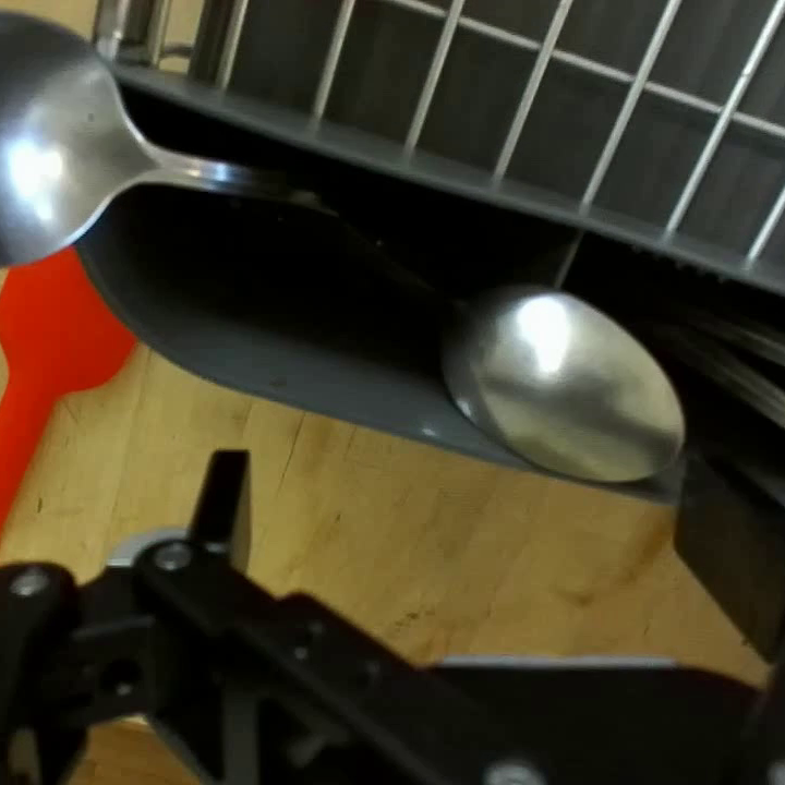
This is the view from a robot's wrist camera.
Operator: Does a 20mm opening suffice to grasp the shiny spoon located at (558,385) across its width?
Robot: No
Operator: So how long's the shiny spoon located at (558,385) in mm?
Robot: 56
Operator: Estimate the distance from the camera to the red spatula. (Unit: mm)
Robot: 323
